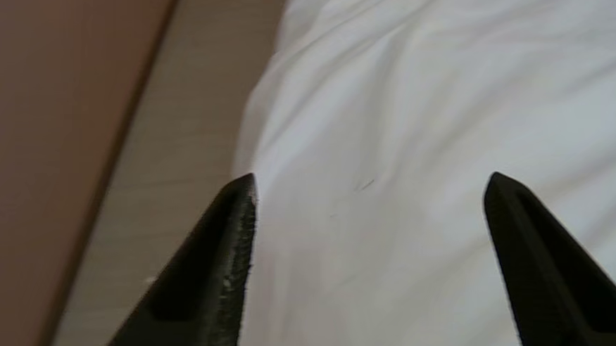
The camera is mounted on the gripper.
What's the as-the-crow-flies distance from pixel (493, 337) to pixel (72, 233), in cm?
119.4 cm.
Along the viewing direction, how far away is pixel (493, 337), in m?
0.246 m.
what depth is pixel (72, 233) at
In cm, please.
120.2 cm.
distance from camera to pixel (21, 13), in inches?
45.3 in.
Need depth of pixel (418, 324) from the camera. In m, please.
0.260 m.
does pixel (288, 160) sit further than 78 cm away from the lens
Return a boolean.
False
